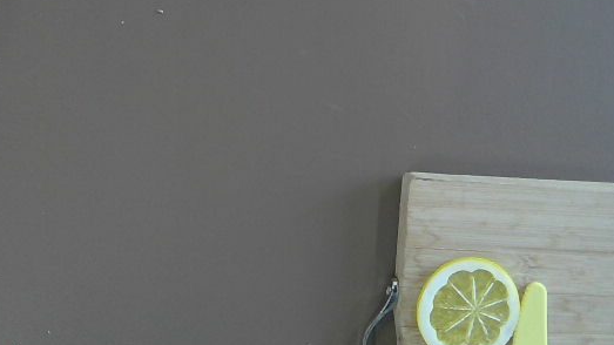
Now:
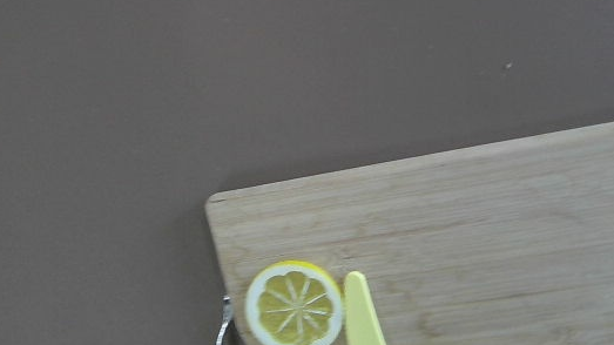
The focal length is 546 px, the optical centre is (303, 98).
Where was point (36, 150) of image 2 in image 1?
[218, 73]
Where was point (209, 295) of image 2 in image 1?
[363, 278]
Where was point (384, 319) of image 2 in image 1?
[550, 337]
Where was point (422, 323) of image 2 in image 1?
out of view
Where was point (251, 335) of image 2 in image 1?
[415, 330]
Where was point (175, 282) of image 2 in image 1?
[330, 256]
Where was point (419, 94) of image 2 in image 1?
out of view
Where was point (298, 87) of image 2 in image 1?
[518, 86]
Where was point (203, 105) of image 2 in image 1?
[419, 76]
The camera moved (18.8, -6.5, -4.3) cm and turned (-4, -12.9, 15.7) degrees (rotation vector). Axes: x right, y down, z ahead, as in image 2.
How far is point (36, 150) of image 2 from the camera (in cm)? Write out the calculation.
Match in image 1: (218, 73)
Lens distortion: small
Corrected for the turn = (218, 73) rotated by (4, 12.9, -15.7) degrees = (331, 43)
Parallax in x = 331 - 36 = 295 px
Pixels from centre = 331 - 303 = 28 px
Depth = (focal length * move right - pixels from centre * move ahead) / parallax = (546 * 18.8 - 28 * (-4.3)) / 295 = (10264.8 - (-120.4)) / 295 = 10385.2 / 295 = 35.2 cm
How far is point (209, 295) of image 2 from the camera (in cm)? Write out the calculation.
Match in image 1: (363, 278)
Lens distortion: small
Corrected for the turn = (363, 278) rotated by (4, 12.9, -15.7) degrees = (533, 206)
Parallax in x = 533 - 209 = 324 px
Pixels from centre = 533 - 303 = 230 px
Depth = (focal length * move right - pixels from centre * move ahead) / parallax = (546 * 18.8 - 230 * (-4.3)) / 324 = (10264.8 - (-989)) / 324 = 11253.8 / 324 = 34.7 cm
